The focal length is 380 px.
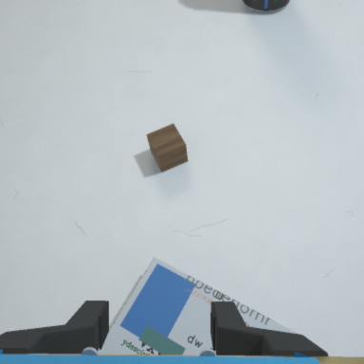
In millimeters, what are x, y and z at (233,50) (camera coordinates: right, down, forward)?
(52, -132, 383)

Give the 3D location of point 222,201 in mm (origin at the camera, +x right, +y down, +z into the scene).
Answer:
(32, 15, 298)

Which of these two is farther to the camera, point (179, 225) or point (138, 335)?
point (179, 225)

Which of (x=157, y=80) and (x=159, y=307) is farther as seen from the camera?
(x=157, y=80)

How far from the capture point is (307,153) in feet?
1.033

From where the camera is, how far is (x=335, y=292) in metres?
0.257

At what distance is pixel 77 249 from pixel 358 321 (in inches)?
7.97

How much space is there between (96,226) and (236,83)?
0.186 metres

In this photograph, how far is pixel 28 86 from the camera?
1.246 ft

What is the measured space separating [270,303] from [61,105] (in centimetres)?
25.7

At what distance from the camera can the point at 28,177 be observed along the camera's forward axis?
0.324 meters

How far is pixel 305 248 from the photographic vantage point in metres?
0.274

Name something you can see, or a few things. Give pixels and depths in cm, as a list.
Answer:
- block [168, 147]: 29.9 cm
- box [172, 315]: 23.5 cm

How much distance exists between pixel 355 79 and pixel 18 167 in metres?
0.314

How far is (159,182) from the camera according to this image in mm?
312

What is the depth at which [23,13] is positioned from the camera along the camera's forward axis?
0.441 meters

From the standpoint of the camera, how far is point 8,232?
29.9 cm
